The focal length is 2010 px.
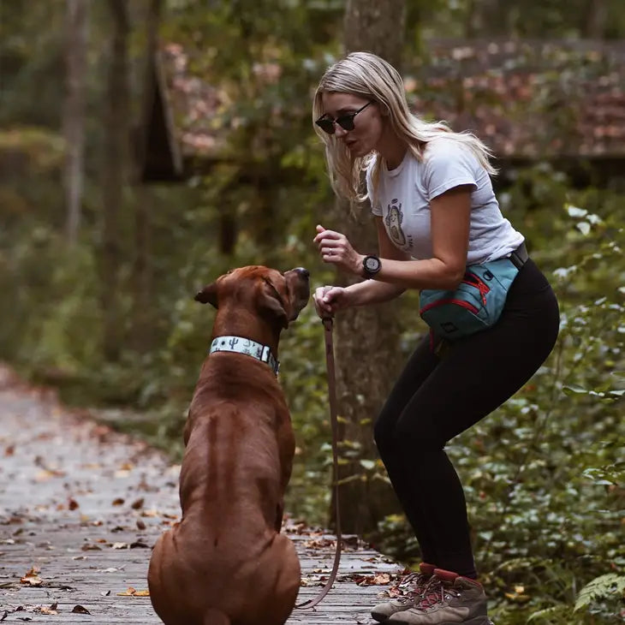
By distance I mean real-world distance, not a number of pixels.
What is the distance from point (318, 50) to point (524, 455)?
13.2m

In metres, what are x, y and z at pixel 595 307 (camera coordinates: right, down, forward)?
(1.69, -0.03, 11.99)

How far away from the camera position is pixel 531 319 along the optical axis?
816 centimetres

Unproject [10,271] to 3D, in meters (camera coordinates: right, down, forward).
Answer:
(-9.48, -1.28, 63.03)

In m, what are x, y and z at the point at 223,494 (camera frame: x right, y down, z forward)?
(-0.33, 0.66, 7.32)

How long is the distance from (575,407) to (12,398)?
24.8 metres

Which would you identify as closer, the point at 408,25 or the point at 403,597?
the point at 403,597

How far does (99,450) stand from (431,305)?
54.4 feet

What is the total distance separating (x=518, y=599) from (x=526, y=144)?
1465 cm

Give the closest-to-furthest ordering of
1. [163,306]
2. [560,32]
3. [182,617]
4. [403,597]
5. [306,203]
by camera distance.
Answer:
[182,617]
[403,597]
[306,203]
[163,306]
[560,32]

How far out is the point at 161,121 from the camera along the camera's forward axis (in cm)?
3076

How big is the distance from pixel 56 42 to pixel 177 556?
64.6 metres

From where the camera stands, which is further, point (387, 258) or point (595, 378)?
point (595, 378)

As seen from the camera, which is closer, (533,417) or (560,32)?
(533,417)

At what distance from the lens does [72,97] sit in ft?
205

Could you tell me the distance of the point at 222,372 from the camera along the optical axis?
812cm

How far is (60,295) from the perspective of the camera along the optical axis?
58643 millimetres

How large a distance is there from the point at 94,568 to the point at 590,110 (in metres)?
18.2

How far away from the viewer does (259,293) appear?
8.36 metres

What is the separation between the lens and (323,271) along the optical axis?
66.6 ft

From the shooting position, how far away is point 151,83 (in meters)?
31.6

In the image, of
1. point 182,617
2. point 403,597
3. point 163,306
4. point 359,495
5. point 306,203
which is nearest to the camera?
point 182,617

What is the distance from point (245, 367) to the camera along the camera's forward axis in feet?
26.7
